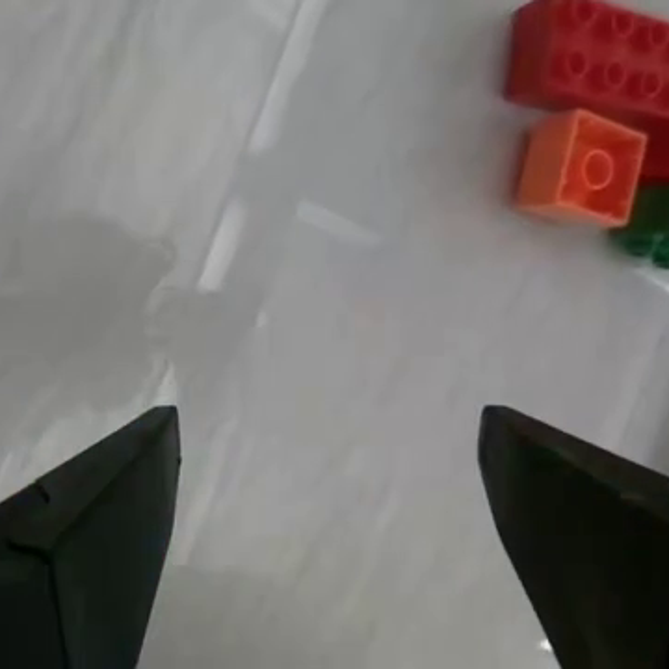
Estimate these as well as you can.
[INFO] width of the smaller orange block at 586,151: 3.9 centimeters
